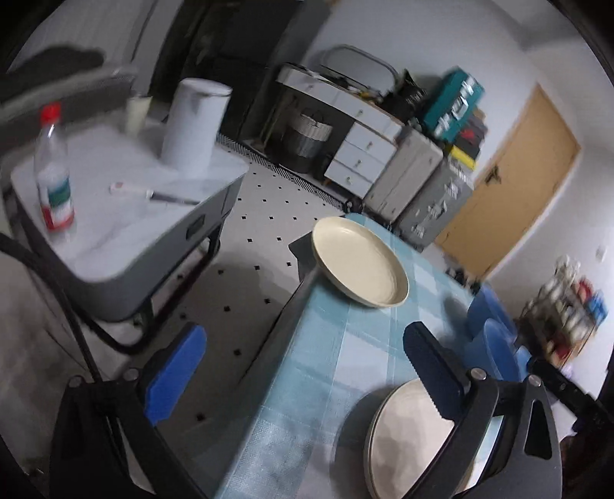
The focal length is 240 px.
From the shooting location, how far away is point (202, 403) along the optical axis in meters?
0.47

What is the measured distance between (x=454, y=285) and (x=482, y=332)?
0.29m

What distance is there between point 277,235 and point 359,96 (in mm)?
1114

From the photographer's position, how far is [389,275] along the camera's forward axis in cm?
41.6

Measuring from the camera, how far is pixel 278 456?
14.5 cm

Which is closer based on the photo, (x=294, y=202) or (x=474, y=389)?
(x=474, y=389)

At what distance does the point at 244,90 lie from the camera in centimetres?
138.7

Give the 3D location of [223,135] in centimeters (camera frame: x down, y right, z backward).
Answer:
(-94.9, -64.3, -163.2)

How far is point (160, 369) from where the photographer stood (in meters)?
0.06

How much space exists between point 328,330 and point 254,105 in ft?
5.72

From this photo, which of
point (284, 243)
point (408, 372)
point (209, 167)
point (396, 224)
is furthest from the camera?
point (396, 224)

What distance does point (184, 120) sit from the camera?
421mm

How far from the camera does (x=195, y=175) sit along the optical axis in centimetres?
51.6

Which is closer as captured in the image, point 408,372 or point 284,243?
point 408,372

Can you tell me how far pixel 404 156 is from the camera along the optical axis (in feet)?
4.62

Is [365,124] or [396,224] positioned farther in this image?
[396,224]

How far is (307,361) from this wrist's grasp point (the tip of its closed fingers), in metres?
0.13

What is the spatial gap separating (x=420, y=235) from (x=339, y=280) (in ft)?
5.26

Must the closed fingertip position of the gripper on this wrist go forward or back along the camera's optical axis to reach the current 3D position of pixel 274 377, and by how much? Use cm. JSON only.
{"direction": "forward", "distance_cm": 7.4}

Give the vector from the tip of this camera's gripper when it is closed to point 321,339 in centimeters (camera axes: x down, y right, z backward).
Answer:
(6.2, 1.9, -12.9)

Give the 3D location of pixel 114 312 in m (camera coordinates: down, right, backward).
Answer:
(0.101, -0.335, -0.308)

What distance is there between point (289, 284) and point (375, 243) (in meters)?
0.51

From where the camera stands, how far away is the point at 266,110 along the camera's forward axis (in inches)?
65.53

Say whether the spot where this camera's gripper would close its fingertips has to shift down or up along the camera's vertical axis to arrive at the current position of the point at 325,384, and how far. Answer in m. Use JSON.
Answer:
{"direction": "down", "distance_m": 0.100}

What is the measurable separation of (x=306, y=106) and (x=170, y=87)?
131.9cm

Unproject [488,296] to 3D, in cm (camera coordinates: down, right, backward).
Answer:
(10.5, 46.5, -45.8)

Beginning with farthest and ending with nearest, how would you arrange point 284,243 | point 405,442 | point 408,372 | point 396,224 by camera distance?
point 396,224 > point 284,243 > point 408,372 > point 405,442
